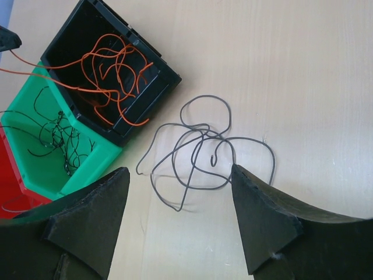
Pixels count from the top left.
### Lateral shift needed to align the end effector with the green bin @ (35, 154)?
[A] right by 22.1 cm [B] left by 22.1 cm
B

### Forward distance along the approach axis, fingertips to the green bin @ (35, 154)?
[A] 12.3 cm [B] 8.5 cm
A

